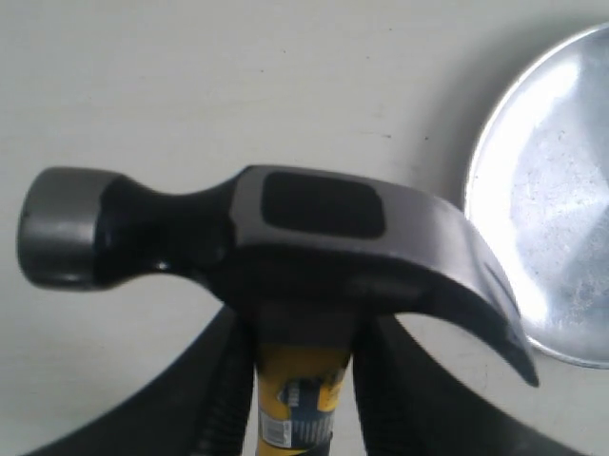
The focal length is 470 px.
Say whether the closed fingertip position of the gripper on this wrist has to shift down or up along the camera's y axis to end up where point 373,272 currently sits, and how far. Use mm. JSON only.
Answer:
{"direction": "up", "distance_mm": 21}

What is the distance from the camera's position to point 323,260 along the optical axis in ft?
0.243

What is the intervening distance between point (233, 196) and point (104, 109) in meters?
0.206

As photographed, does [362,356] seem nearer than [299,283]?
No

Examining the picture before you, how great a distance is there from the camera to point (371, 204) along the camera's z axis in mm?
82

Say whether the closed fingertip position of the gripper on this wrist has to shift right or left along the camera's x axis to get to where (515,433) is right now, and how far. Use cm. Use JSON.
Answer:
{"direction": "right", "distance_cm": 2.7}

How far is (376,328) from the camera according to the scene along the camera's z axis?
9.8cm

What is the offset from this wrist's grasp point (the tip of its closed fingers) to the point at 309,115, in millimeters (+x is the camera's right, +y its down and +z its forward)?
(2, -83, 143)

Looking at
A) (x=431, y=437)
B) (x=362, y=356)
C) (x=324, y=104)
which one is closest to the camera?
(x=431, y=437)

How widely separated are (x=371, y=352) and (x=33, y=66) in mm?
243

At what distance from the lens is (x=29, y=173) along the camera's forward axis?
0.843 feet

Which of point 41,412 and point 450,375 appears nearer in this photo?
point 450,375

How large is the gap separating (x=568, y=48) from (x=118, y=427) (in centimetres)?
27.7

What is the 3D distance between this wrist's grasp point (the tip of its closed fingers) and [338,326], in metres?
0.035

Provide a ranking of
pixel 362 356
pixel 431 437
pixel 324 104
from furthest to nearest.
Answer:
1. pixel 324 104
2. pixel 362 356
3. pixel 431 437

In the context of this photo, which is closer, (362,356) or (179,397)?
(179,397)

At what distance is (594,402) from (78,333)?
0.319 meters

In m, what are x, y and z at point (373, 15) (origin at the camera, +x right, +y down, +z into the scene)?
(0.039, -0.105, 0.258)

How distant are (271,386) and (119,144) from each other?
0.192 metres

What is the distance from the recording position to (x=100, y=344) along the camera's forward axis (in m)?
0.272

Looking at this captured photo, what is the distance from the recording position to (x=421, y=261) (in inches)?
2.98

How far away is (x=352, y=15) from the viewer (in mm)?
257

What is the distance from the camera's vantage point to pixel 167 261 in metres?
0.078

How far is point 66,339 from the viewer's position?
27.0 centimetres

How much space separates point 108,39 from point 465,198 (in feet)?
0.691

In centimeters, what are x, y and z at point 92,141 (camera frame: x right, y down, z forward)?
(-11.4, -3.6, 25.7)

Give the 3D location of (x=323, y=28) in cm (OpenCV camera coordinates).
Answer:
(1.1, -9.7, 25.7)
